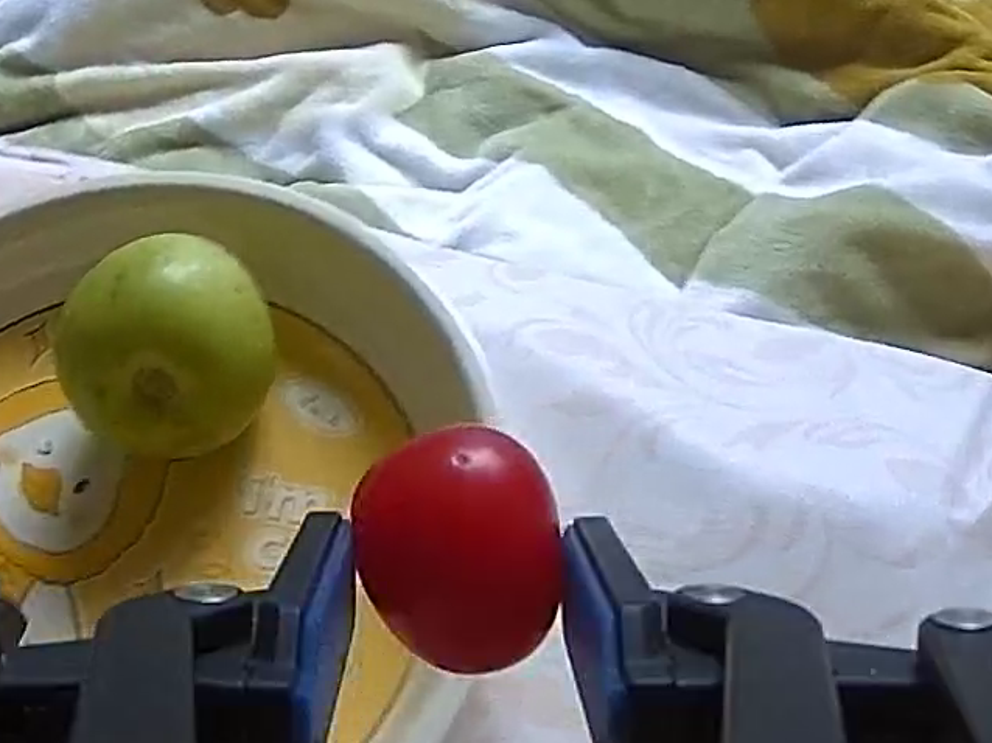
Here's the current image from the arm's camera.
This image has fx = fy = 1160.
Operator: A tight bounding box around the small red tomato seen at x=450, y=516 must grow to also include the small green apple seen at x=165, y=341. Which side edge has to be pushed outward, the left or right one?
Robot: Left.
Operator: If the small green apple seen at x=165, y=341 and the small red tomato seen at x=450, y=516 swapped places, on which side of the small green apple seen at x=165, y=341 would the small red tomato seen at x=450, y=516 then be in the image, left or right?
Robot: Left.
Operator: Would it be a mistake to say the small red tomato seen at x=450, y=516 is farther from the camera than the small green apple seen at x=165, y=341?
Robot: Yes.
Operator: Lowering the maximum range of a depth filter until one of the small red tomato seen at x=450, y=516 or the small green apple seen at x=165, y=341 is dropped, which goes first?
Robot: The small green apple.
Operator: After rotating the image 180 degrees, would the small green apple seen at x=165, y=341 be shown lower than the small red tomato seen at x=450, y=516?
Robot: Yes.
